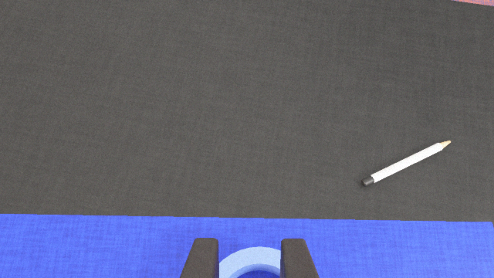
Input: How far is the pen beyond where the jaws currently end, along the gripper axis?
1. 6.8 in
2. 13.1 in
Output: 2
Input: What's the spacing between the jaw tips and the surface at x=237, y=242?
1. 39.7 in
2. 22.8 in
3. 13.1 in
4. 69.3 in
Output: 3
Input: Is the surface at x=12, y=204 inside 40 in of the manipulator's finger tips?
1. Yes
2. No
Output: 1
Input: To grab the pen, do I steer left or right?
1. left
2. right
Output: 2
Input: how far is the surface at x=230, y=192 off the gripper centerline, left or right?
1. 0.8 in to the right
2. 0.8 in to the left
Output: 2
